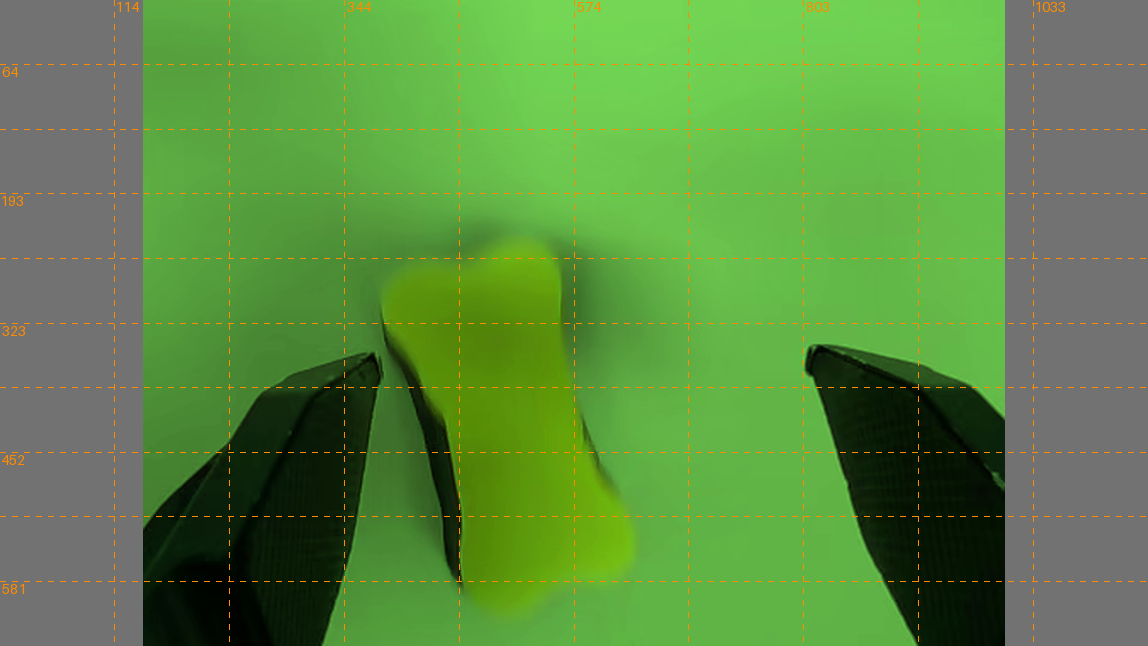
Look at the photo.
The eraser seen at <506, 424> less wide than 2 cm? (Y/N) N.
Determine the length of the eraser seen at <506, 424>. Approx. 7.3 cm.
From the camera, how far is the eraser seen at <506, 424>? Approx. 14.3 cm.
